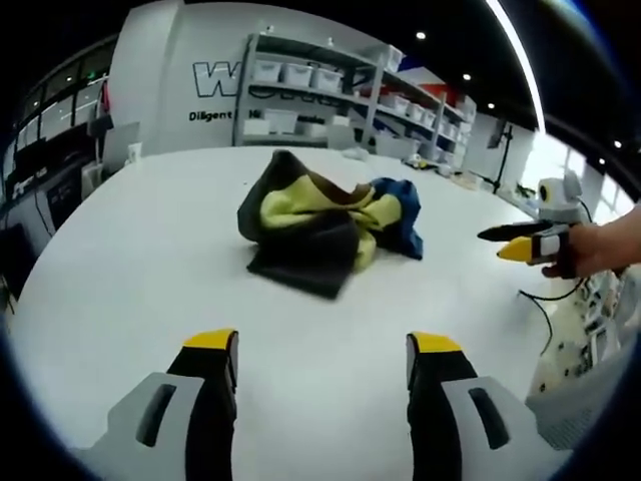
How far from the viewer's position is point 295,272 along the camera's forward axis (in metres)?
0.22

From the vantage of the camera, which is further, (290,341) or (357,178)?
(357,178)

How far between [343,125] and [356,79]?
43.57 inches

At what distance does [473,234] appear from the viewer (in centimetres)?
43.1

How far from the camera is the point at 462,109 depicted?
11.206ft

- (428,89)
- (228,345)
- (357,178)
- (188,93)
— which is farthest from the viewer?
(428,89)

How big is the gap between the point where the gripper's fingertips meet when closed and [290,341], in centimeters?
5.4

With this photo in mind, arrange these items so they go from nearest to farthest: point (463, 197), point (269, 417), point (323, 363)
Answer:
point (269, 417) < point (323, 363) < point (463, 197)

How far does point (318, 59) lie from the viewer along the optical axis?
1999mm

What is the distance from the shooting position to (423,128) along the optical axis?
312.1 centimetres

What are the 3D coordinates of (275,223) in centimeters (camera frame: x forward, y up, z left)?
(21.6, 1.6, 5.1)

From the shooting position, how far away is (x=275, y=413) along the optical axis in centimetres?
10.4

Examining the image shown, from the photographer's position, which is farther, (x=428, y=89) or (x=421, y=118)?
(x=428, y=89)

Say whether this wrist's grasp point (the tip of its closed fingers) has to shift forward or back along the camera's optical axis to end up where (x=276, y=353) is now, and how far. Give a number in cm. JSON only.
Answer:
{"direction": "forward", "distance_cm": 2.2}

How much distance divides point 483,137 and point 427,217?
5.37 metres

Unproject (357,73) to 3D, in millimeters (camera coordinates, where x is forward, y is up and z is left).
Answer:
(2393, 2434, -472)

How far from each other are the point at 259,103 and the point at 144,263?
2.65m

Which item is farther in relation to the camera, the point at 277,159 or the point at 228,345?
the point at 277,159

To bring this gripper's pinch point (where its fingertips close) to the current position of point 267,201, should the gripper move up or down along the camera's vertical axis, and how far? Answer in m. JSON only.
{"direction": "up", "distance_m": 0.090}

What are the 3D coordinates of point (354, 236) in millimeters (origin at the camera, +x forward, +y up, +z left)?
(238, 3, -33)

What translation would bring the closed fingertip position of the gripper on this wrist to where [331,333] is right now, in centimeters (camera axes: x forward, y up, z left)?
(4.8, -3.0, -0.8)

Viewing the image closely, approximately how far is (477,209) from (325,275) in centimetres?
75.6

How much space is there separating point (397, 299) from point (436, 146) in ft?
13.58

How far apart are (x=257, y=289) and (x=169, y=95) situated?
2687 millimetres

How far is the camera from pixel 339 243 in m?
0.23

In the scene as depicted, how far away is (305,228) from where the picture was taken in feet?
0.77

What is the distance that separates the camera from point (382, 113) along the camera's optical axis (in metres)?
2.83
